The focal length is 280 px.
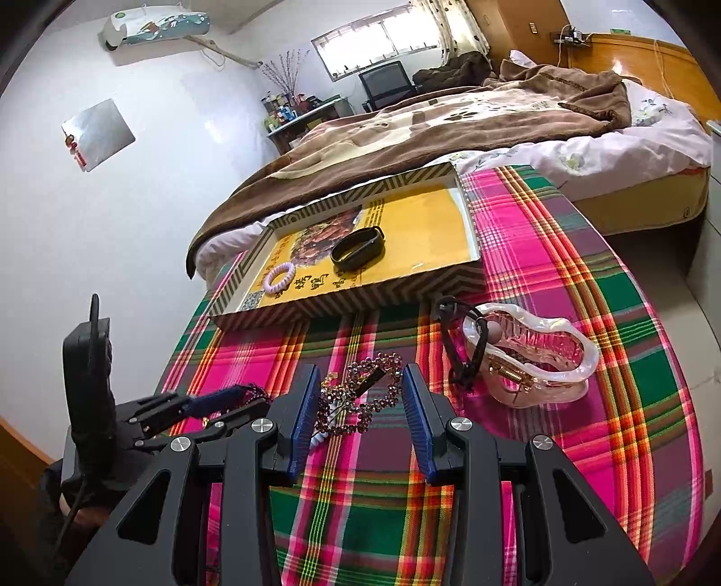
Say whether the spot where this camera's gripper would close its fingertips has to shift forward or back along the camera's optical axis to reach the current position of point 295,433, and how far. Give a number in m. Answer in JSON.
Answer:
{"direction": "back", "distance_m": 0.054}

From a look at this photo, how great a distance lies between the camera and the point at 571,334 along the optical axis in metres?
0.12

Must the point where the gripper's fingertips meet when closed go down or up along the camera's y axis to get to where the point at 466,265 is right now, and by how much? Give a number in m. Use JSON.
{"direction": "up", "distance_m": 0.064}

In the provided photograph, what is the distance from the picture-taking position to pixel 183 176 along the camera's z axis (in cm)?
138.3

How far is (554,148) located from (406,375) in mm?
662

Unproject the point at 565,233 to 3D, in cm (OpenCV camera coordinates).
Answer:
(20.5, -6.8, 21.3)

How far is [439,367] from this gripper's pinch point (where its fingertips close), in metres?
0.08

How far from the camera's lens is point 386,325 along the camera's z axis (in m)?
0.24

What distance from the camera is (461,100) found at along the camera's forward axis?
3.759 ft

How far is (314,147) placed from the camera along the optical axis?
106.7cm

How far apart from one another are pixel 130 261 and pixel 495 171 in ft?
5.06

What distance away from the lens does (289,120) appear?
216.5 centimetres

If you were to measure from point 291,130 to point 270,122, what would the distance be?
8.87 inches

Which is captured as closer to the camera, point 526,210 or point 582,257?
point 582,257

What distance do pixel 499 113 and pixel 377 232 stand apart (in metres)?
0.88

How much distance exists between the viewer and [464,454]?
64 millimetres

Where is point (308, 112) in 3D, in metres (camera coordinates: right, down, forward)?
(-0.444, -1.692, 2.039)

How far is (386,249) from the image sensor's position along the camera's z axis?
1.017ft

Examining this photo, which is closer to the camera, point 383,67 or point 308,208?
point 308,208

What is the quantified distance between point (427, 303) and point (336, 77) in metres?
2.87

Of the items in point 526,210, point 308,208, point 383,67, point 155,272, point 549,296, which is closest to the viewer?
point 549,296

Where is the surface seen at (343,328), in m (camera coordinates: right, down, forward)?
(-0.014, 0.024, 0.258)

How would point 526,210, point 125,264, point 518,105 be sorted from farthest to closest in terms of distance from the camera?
point 125,264, point 518,105, point 526,210

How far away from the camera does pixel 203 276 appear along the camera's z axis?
2.864 feet

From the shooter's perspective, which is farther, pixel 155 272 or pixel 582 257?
pixel 155 272

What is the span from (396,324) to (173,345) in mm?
1464

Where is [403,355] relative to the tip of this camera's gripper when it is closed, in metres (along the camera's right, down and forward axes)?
(0.034, 0.005, 0.080)
